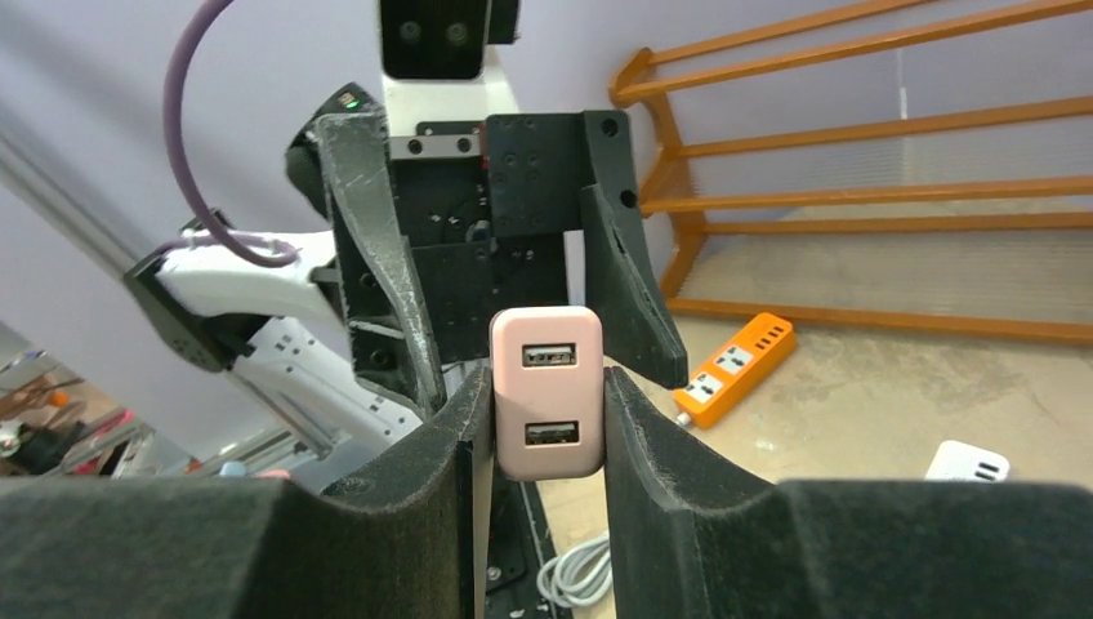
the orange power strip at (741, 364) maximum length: 16.1 cm
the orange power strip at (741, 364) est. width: 5.7 cm
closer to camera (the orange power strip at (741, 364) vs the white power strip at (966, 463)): the white power strip
